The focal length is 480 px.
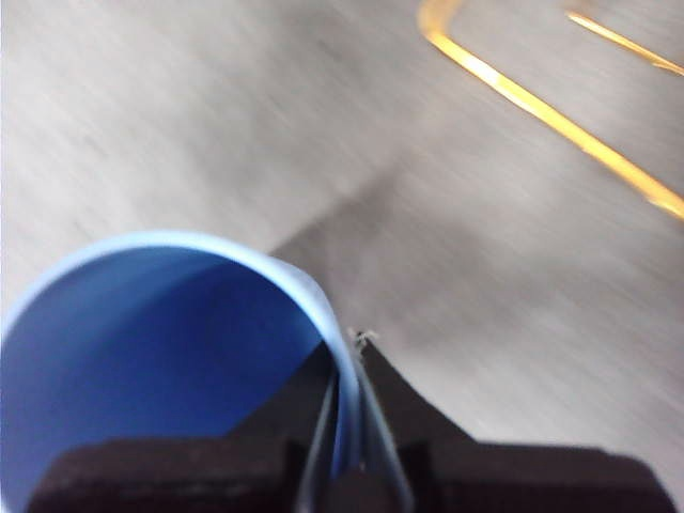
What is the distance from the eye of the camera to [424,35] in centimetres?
20.7

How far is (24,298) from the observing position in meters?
0.11

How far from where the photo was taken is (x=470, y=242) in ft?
0.66

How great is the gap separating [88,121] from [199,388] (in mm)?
149

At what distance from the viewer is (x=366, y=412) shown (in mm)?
97

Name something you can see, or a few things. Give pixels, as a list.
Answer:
- rack base wire (534, 107)

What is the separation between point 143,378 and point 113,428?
2.0 centimetres

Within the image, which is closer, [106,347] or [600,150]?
[106,347]

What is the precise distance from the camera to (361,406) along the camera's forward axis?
103 mm

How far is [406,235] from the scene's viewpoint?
0.679 ft

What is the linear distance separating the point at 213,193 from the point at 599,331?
0.577 feet

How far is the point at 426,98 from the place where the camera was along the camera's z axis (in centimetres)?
20.6

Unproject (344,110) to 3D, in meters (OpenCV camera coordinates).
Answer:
(-0.003, -0.064, 0.213)

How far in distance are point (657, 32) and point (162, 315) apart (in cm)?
21.6

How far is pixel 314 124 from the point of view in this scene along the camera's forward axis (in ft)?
0.71

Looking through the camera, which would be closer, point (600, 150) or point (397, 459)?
point (397, 459)

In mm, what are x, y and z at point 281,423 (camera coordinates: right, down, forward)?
(-12, 30, 85)

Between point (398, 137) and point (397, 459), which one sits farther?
point (398, 137)
